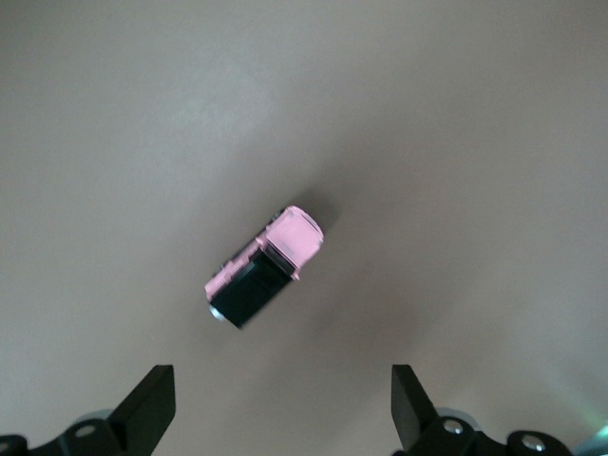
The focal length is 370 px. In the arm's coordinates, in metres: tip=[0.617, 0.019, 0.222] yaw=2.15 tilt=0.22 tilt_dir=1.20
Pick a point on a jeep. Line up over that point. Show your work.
Jeep: pixel (267, 267)
Where the gripper would land: (269, 245)
Gap right in the image: about -0.003 m
Gap up in the image: about -0.017 m
Image right, in the arm's axes = (cos(yaw), sin(yaw)) = (cos(2.15), sin(2.15)) = (-0.547, 0.837)
Image up, in the arm's axes = (-sin(yaw), cos(yaw)) = (-0.837, -0.547)
Move = gap right * image right + gap up * image up = -0.003 * (-0.547, 0.837) + (-0.017) * (-0.837, -0.547) = (0.016, 0.007) m
Goal = tip + move = (0.617, 0.019) + (0.016, 0.007) = (0.633, 0.026) m
Length of the move = sqrt(0.016^2 + 0.007^2) = 0.017 m
Lined up already (within 0.02 m)? 0.017 < 0.02, so yes
